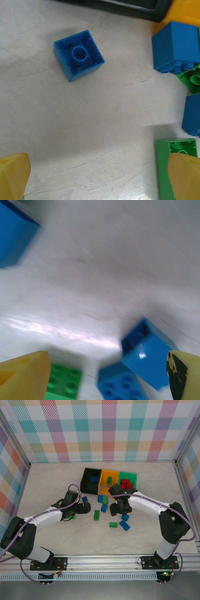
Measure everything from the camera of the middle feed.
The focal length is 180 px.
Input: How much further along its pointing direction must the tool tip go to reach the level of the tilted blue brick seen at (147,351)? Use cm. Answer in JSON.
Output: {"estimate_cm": 2.5}
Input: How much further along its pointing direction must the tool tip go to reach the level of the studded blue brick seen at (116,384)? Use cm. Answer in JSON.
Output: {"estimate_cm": 2.9}
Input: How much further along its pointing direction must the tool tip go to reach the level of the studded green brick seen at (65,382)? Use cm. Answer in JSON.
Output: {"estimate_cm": 3.0}
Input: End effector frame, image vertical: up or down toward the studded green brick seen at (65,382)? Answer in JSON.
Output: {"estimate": "down"}
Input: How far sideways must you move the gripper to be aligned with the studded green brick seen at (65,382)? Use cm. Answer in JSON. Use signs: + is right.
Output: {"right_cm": -3.5}
